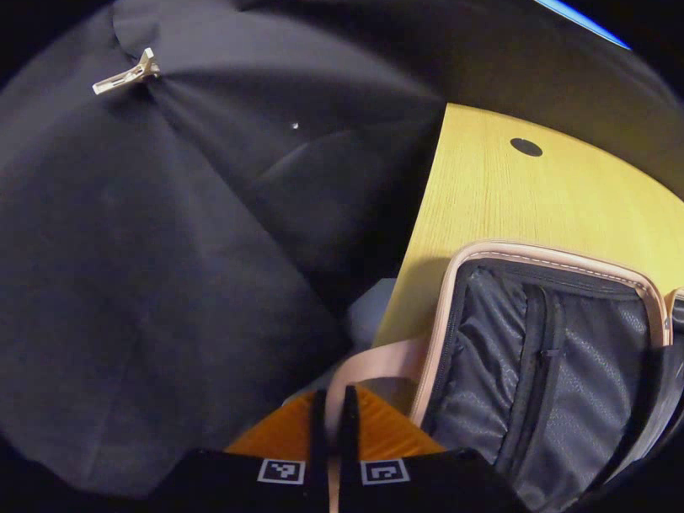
proximity winner the spot at x=395, y=453 vs the spot at x=540, y=330:
The spot at x=395, y=453
range to the spot at x=513, y=382:
16.1cm
farther one between the spot at x=424, y=130 and the spot at x=289, y=467:
The spot at x=424, y=130
sensor-to-spot at x=294, y=96 distance:
31.6cm
camera range to the spot at x=292, y=469:
6.0cm
estimated 3D distance, the spot at x=395, y=453 to the spot at x=289, y=467:
3.8cm
